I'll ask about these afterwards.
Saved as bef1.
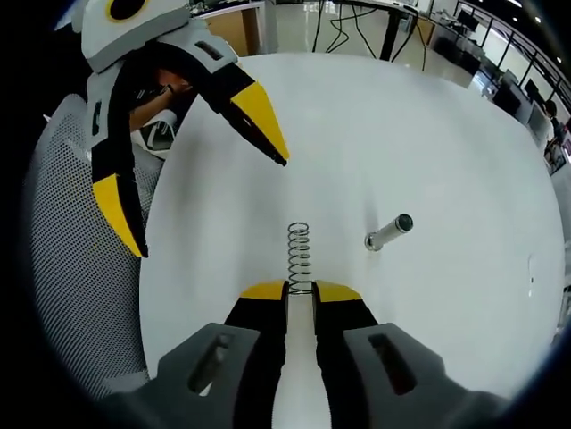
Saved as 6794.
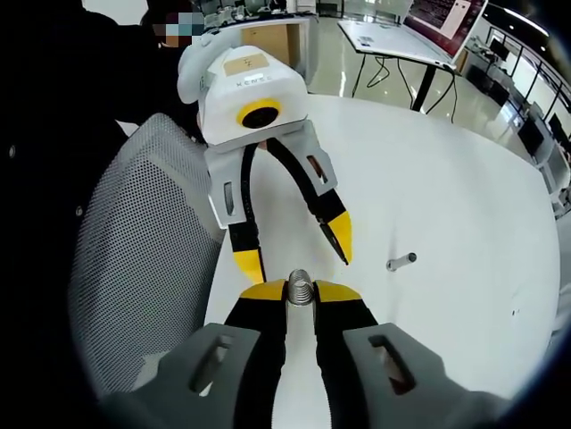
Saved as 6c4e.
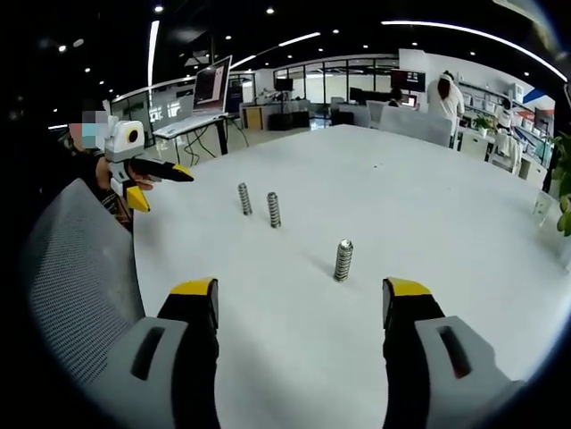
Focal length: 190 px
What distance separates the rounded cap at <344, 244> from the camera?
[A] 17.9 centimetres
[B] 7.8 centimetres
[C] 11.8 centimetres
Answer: A
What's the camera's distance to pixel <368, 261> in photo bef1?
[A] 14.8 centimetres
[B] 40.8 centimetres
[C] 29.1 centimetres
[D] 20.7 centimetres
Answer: A
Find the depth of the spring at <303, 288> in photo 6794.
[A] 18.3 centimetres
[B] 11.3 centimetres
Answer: B
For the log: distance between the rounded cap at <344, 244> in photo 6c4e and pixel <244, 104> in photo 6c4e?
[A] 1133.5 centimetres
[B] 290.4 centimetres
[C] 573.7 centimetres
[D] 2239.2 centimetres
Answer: C
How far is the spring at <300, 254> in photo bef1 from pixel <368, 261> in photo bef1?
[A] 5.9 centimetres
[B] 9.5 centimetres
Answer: A
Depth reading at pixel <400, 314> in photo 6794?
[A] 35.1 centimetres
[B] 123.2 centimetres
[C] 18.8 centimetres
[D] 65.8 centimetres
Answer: C
